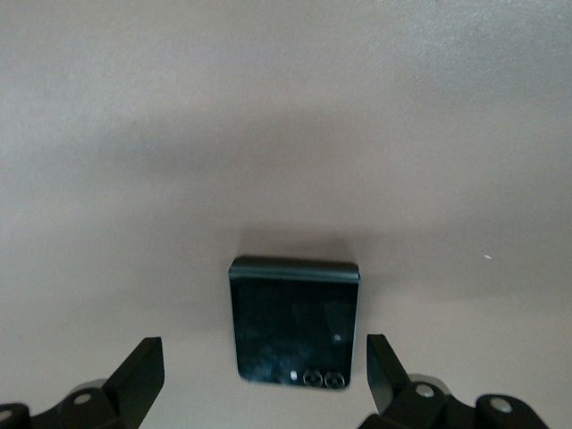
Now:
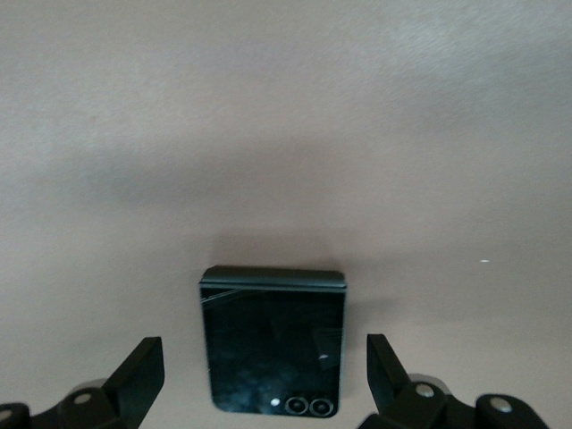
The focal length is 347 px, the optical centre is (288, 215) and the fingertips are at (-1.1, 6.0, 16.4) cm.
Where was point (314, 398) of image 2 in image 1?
[328, 372]
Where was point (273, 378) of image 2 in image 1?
[292, 354]
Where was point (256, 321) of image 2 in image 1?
[279, 305]
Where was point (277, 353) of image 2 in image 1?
[296, 333]
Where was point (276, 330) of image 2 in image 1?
[296, 312]
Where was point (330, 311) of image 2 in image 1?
[344, 298]
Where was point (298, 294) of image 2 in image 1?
[316, 284]
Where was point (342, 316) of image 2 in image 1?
[356, 303]
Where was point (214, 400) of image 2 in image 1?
[240, 372]
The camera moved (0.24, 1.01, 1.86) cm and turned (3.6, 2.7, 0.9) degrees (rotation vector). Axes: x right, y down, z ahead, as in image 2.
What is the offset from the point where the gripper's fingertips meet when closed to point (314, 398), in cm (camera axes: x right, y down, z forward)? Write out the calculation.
Match in image 1: (328, 372)
Lens distortion: small
With the camera's turn undone = (328, 372) rotated by (-3.6, -2.7, -0.9) degrees = (315, 398)
Disparity in x = 315 − 314 = 1 px, too small to triangulate
Depth by eye ≈ 18.2 cm
Right of the camera = (x − centre x) × depth / focal length = (314 − 288) × 18.2 / 347 = 1.4 cm
Down from the camera = (y − centre y) × depth / focal length = (398 − 215) × 18.2 / 347 = 9.6 cm
From the fingertips = (right, down, depth) − fingertips = (1.4, 9.6, 18.2) − (-1.1, 6.0, 16.4) = (2.5, 3.6, 1.8) cm
Between the fingers? no
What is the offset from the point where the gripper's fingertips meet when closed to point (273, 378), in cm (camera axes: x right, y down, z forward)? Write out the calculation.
Match in image 1: (292, 354)
Lens distortion: small
With the camera's turn undone = (292, 354) rotated by (-3.6, -2.7, -0.9) degrees = (278, 380)
Disparity in x = 278 − 273 = 5 px, too small to triangulate
Depth by eye ≈ 18.0 cm
Right of the camera = (x − centre x) × depth / focal length = (273 − 288) × 18.0 / 347 = -0.8 cm
Down from the camera = (y − centre y) × depth / focal length = (378 − 215) × 18.0 / 347 = 8.5 cm
From the fingertips = (right, down, depth) − fingertips = (-0.8, 8.5, 18.0) − (-1.1, 6.0, 16.4) = (0.3, 2.5, 1.6) cm
Between the fingers? no
